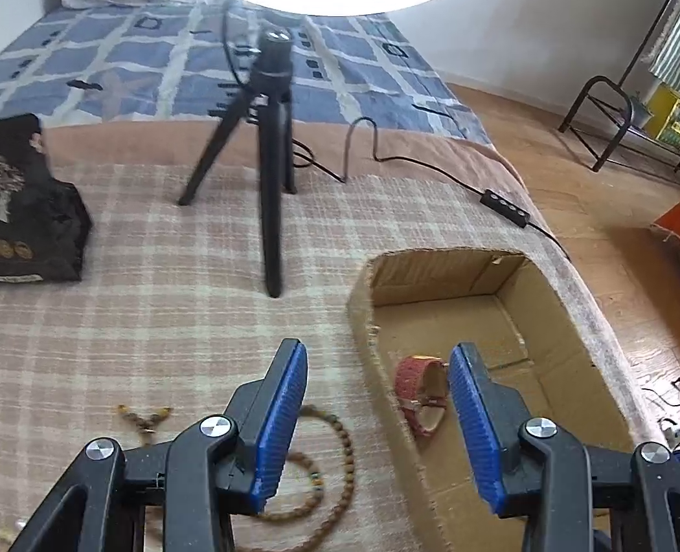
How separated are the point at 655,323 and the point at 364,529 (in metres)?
1.195

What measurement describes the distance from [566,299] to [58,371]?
49.5cm

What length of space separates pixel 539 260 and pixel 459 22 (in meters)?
1.452

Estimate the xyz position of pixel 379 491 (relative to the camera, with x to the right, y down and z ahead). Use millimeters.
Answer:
(24, 147, 242)

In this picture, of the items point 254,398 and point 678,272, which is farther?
point 678,272

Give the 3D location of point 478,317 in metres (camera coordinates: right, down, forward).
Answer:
(0.126, 0.039, 0.351)

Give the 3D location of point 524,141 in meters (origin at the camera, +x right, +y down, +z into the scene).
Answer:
(0.751, -0.549, 1.446)

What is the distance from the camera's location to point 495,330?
0.345 m

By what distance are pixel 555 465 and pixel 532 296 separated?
299mm

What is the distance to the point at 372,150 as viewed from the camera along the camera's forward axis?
1.615 feet

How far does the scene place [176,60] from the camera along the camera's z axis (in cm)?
57.1

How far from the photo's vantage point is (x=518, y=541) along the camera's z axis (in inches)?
8.79

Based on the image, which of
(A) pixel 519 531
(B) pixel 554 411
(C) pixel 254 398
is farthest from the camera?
(B) pixel 554 411

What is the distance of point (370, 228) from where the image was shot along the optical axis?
401mm

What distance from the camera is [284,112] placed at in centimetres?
26.6

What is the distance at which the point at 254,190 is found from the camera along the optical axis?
1.298ft

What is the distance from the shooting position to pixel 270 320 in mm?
310

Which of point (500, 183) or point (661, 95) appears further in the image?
point (661, 95)

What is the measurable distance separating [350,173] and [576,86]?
1.969 metres

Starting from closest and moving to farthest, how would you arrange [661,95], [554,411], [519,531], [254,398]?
[254,398] → [519,531] → [554,411] → [661,95]

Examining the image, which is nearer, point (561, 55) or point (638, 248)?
point (638, 248)

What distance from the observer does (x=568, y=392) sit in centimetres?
29.0

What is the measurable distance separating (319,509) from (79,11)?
1.106 metres
